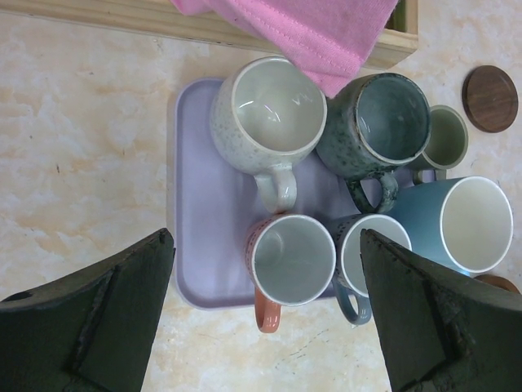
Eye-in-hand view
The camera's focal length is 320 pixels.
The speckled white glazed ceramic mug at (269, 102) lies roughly 198 millimeters from the fingertips.
